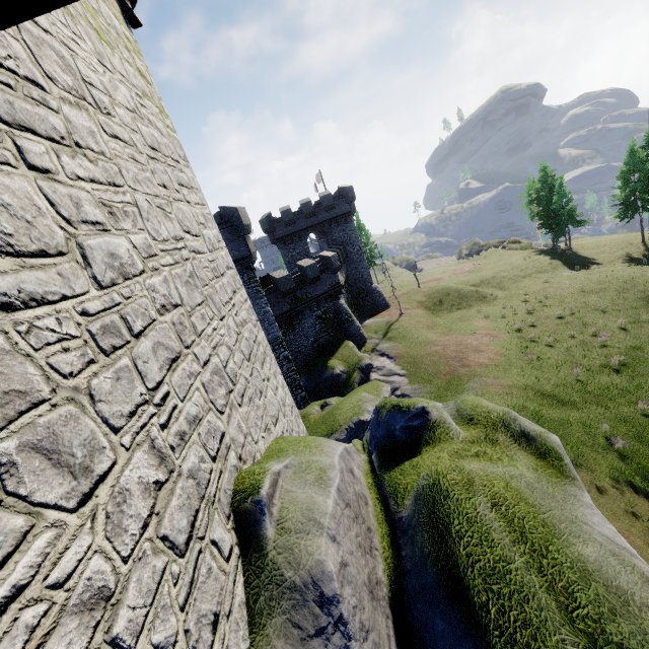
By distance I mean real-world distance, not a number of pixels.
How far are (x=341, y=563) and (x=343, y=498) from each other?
0.78 meters

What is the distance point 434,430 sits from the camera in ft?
18.2

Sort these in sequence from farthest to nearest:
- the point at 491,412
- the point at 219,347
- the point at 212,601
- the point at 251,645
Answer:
the point at 491,412
the point at 219,347
the point at 251,645
the point at 212,601

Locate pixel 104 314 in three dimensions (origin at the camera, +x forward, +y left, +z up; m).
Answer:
(2.44, 1.65, 0.07)

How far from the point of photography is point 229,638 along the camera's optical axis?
98.0 inches

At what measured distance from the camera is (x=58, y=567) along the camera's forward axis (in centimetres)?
149

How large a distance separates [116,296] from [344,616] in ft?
11.7

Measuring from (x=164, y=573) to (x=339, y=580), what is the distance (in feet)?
6.17

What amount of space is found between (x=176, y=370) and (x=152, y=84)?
6123 mm

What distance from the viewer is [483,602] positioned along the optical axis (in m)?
2.91

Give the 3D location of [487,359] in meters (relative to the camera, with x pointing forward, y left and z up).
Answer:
(23.91, -11.99, -2.58)

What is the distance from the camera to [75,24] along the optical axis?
3.79 metres

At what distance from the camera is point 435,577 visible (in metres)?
3.40

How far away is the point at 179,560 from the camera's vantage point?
2.27 metres

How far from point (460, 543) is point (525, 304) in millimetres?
35237

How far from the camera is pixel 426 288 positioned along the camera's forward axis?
4347cm

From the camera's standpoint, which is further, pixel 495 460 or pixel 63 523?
pixel 495 460

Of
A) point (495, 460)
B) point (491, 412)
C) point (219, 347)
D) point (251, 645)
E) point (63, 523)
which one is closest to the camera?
point (63, 523)

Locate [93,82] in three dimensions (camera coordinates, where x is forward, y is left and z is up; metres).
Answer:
(3.70, 2.63, 2.76)

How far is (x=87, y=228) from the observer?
261 cm

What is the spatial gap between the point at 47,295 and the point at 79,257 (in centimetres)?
54

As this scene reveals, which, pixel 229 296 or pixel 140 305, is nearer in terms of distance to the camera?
pixel 140 305

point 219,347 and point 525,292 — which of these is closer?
point 219,347
